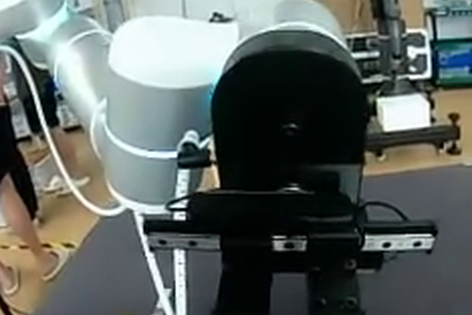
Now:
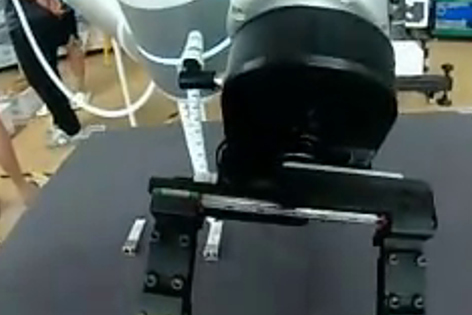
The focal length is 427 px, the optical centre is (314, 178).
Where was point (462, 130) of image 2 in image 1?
[470, 181]
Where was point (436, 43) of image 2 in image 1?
[441, 93]
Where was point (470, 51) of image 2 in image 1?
out of view
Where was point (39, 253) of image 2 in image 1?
out of view
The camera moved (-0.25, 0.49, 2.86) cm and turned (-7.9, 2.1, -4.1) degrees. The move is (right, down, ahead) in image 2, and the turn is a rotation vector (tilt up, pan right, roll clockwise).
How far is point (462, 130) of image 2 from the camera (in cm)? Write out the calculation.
Same point in image 1: (470, 181)
Lens distortion: too large to triangulate
Depth by eye ≈ 61.8 cm
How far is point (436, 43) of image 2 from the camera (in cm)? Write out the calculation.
Same point in image 1: (441, 93)
Lens distortion: too large to triangulate
Depth by eye ≈ 337.6 cm
